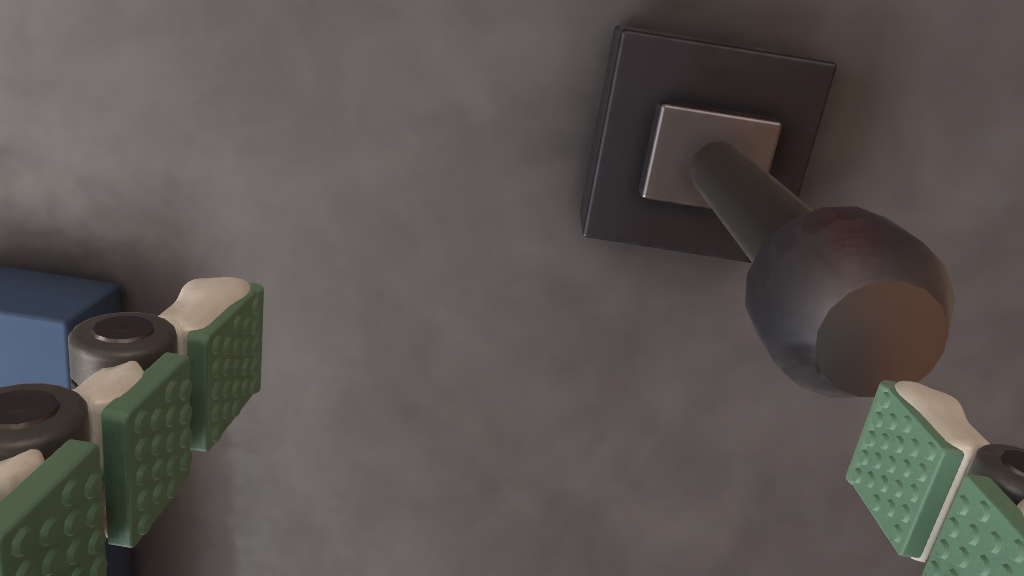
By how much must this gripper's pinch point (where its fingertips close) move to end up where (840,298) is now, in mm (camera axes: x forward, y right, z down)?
(4, 55, -16)

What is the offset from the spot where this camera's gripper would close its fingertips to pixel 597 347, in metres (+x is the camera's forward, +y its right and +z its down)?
(0.257, 0.035, 0.013)

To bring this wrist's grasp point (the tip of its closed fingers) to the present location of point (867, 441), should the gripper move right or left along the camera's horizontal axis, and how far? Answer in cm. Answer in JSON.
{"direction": "right", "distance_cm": 5.7}

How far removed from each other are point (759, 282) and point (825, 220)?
0.019 metres

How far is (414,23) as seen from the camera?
1.151 feet

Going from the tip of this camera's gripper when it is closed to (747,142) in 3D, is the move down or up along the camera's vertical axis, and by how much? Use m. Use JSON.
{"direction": "up", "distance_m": 0.077}

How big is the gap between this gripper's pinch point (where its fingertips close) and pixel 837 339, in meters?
0.056

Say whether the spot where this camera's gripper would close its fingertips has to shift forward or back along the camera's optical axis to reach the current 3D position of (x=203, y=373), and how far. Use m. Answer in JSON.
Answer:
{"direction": "back", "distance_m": 0.025}

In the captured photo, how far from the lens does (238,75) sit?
363 millimetres

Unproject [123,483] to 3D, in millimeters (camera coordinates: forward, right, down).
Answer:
(102, -52, 26)

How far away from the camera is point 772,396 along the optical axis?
412 mm

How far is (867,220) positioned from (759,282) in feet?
0.085

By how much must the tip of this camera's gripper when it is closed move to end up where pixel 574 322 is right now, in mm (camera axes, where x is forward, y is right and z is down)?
(253, 23, 0)

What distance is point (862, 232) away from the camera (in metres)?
0.158

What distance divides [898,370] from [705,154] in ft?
0.495

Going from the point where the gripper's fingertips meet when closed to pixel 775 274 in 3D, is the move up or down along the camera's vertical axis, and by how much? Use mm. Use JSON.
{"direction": "up", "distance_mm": 21}

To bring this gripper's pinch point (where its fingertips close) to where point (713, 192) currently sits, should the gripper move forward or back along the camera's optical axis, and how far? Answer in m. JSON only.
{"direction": "forward", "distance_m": 0.115}

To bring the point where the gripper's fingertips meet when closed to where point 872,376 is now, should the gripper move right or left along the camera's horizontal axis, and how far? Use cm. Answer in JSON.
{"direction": "right", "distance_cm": 6.4}

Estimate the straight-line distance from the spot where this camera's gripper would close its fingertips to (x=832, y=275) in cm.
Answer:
5.9

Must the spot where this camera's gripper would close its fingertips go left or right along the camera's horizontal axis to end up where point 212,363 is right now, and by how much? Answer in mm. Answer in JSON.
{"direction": "left", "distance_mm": 59}
